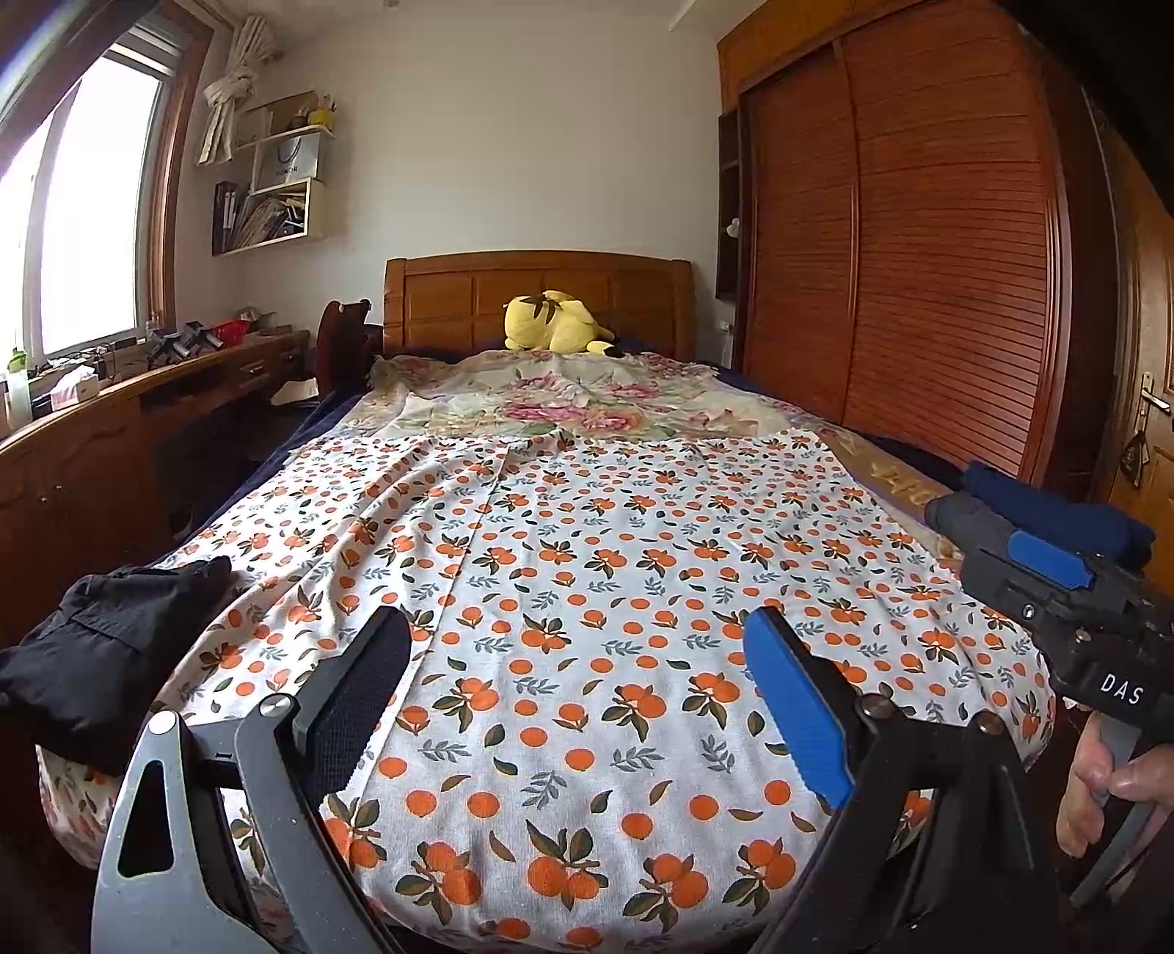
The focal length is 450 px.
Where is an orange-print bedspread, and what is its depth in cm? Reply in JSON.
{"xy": [577, 773], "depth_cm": 27.0}
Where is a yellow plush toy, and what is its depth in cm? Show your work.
Pixel: (556, 323)
Endpoints: (504, 320), (598, 324)
Apparent span = sqrt((598 - 504)**2 + (324 - 320)**2) = 94 px
Real span ~ 37.7 cm
Depth = focal length * real span / apparent span = 450 * 37.7 / 94 = 180.5 cm
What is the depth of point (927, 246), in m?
0.722
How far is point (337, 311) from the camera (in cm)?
113.1
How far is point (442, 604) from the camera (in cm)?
45.4
